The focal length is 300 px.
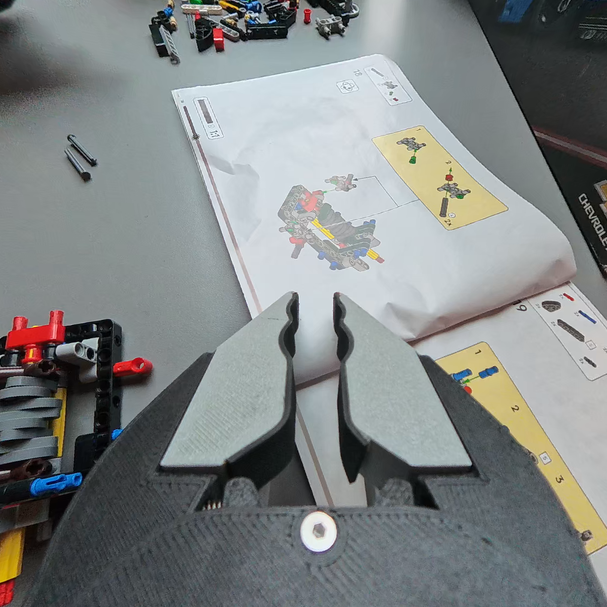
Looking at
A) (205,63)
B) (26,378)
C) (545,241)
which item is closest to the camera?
(26,378)

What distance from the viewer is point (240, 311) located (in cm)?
17.8

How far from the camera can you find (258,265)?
0.18 m

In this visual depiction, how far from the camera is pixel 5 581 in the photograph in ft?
0.35

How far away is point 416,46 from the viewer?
0.30 metres

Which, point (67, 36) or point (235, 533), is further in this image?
point (67, 36)

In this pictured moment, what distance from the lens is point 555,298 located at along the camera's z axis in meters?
0.17

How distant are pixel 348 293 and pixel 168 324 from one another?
10.3 centimetres

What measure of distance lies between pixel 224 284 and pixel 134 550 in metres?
0.15

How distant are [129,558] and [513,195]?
0.26 meters

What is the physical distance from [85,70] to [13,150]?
0.10 meters

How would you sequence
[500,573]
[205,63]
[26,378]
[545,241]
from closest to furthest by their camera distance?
[500,573]
[26,378]
[545,241]
[205,63]

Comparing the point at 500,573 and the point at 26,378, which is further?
the point at 26,378

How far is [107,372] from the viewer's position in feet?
0.51

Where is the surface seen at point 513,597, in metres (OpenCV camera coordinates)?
(0.030, 0.042, 0.039)

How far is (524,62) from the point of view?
26.2 centimetres

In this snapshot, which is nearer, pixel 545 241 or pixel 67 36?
pixel 545 241

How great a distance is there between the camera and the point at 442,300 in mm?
164

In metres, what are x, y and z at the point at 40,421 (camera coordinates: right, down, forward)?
(-0.110, 0.050, 0.128)

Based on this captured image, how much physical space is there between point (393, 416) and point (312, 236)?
139mm

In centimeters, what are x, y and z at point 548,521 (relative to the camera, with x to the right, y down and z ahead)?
(4.5, 4.0, 5.0)

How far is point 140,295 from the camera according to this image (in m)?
0.18

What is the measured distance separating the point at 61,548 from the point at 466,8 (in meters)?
0.51
